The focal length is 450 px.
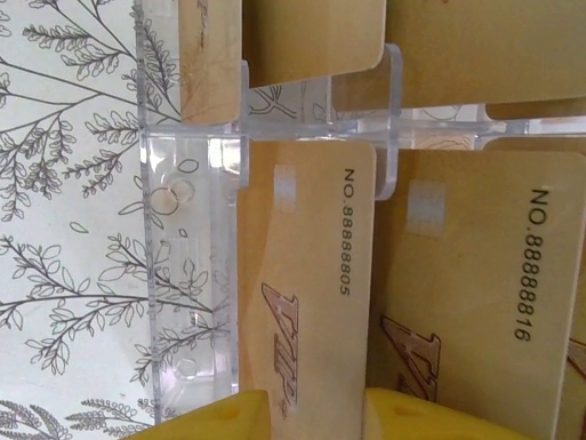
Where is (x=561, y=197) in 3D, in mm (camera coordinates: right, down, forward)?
(40, -3, 65)

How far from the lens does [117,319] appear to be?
15.0 cm

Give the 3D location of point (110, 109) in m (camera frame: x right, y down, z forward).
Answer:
(-0.056, -0.034, 0.140)

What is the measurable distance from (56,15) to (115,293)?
0.280 ft

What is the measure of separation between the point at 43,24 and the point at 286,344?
0.115 metres

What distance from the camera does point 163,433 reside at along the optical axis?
72 mm

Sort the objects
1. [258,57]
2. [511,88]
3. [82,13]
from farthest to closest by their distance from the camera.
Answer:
[82,13] → [258,57] → [511,88]

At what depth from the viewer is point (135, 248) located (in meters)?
0.147

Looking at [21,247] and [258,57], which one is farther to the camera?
[21,247]

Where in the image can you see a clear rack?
[189,197]

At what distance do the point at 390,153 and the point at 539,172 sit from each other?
0.025 metres

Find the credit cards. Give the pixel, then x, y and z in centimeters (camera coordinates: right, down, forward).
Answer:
(481, 287), at (3.2, 1.2, 7.4)

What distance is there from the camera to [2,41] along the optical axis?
0.133m

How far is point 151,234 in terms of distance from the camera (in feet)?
0.482

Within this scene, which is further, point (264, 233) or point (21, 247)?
point (21, 247)

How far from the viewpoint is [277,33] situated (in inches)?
3.81

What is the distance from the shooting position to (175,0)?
0.137 m

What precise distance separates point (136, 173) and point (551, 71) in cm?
11.8

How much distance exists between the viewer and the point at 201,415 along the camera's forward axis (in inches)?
3.05
